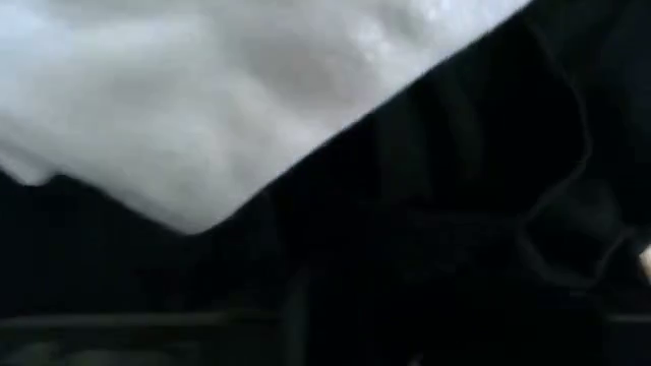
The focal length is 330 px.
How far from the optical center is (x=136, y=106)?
7.3 centimetres

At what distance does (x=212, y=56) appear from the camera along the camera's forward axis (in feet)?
0.221

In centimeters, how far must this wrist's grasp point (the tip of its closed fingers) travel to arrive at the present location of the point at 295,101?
5.5

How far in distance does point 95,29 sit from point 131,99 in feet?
0.047

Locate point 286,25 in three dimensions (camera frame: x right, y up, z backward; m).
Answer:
(-0.009, 0.031, -0.064)

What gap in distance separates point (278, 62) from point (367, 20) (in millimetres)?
20

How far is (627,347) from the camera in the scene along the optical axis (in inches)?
1.42

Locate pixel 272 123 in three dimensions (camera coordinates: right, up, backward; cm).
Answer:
(-1.3, 1.4, -7.5)

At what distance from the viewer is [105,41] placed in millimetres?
65

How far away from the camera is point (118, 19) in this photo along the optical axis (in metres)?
0.064

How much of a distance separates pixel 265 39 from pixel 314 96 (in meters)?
0.015

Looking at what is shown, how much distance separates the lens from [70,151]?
79mm

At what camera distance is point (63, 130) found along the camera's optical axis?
76 millimetres

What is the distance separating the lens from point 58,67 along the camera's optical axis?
0.068 meters

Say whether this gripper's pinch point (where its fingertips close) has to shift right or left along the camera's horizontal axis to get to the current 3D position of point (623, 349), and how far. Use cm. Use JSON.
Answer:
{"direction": "right", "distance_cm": 2.2}

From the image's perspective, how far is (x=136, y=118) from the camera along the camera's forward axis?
0.074m

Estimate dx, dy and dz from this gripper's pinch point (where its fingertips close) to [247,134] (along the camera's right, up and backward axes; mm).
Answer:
(-30, 30, 32)

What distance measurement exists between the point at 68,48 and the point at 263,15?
0.133 feet

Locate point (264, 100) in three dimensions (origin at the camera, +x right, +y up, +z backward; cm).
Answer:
(-1.4, 1.8, -7.2)
